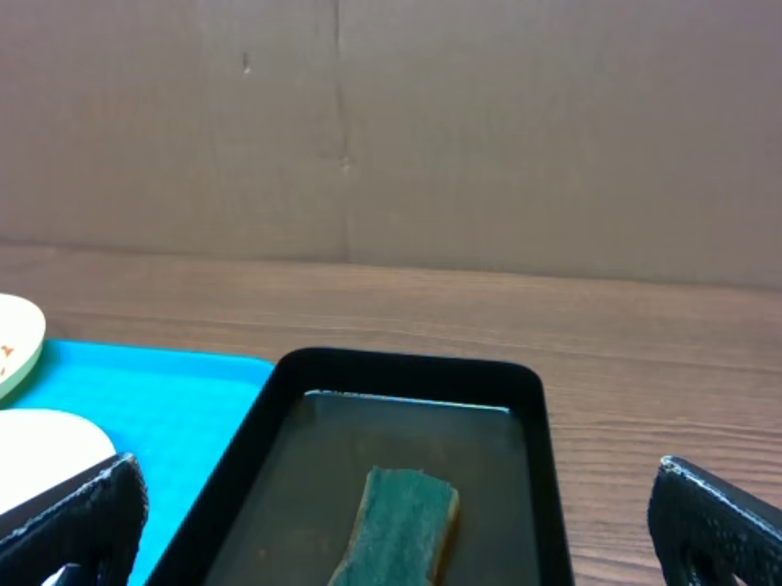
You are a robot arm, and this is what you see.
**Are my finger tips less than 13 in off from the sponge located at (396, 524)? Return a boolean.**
True

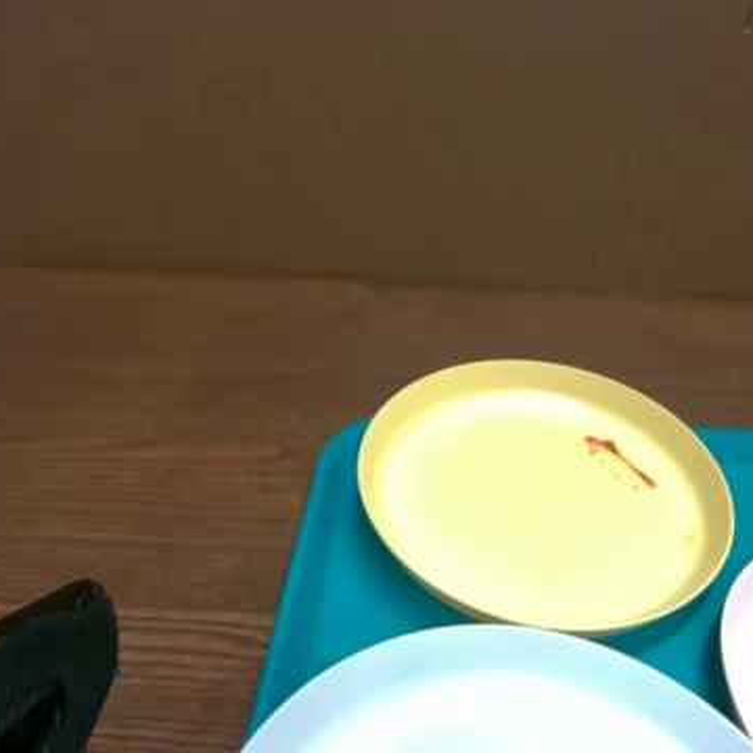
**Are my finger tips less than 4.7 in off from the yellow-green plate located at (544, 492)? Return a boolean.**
False

